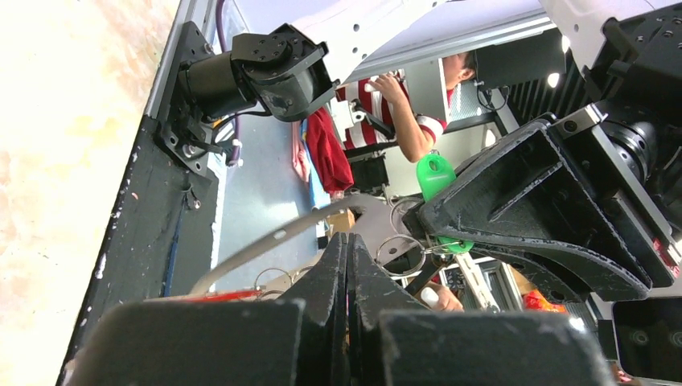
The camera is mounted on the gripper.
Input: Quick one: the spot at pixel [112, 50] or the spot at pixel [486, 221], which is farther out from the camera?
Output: the spot at pixel [112, 50]
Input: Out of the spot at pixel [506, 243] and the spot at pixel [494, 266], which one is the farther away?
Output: the spot at pixel [494, 266]
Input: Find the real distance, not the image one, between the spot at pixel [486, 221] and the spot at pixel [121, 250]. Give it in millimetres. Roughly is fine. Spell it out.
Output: two hundred forty-two millimetres
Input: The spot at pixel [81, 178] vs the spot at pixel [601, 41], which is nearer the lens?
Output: the spot at pixel [81, 178]
